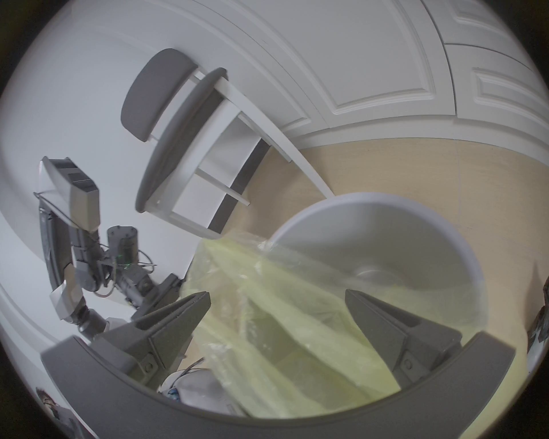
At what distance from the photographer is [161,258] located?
75.4 cm

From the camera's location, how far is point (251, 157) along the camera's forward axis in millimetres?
939

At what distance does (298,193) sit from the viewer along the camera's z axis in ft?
1.885

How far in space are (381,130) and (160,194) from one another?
692 millimetres

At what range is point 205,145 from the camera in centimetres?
26.1

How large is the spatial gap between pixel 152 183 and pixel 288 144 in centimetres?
31.1

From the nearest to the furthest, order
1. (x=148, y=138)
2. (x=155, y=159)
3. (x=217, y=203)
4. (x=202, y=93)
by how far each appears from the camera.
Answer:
(x=202, y=93), (x=155, y=159), (x=148, y=138), (x=217, y=203)

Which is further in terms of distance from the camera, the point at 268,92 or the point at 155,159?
the point at 268,92

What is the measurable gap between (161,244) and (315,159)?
3.104ft

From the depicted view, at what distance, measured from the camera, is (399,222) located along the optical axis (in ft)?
0.348

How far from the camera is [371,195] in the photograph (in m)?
0.117

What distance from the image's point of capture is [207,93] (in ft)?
0.628

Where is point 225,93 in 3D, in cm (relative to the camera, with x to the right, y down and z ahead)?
(-9.1, -23.1, 21.2)

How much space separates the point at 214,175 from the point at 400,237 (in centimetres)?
91.5

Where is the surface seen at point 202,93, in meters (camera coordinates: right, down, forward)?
(-0.122, -0.212, 0.187)

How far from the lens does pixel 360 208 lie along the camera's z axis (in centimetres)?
12.9

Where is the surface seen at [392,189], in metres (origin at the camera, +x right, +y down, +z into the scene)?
(0.304, -0.077, 0.317)

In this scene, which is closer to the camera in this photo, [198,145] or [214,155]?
[198,145]

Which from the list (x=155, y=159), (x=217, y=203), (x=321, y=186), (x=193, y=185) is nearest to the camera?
(x=155, y=159)

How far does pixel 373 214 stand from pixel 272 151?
0.934 m

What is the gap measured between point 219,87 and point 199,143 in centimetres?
11.3

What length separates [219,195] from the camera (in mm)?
877

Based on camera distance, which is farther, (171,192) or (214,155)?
(214,155)
